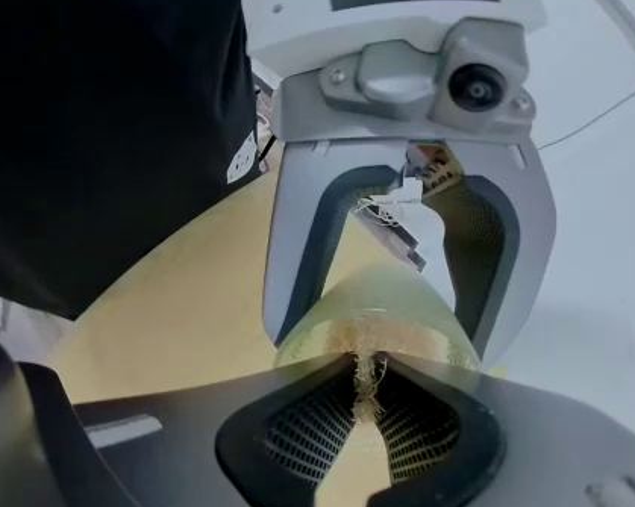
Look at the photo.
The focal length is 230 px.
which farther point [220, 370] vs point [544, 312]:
point [544, 312]
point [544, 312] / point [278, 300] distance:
22 inches
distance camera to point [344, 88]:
3 inches
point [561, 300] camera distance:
13 inches
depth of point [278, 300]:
5 inches
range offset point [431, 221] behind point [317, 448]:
40 inches
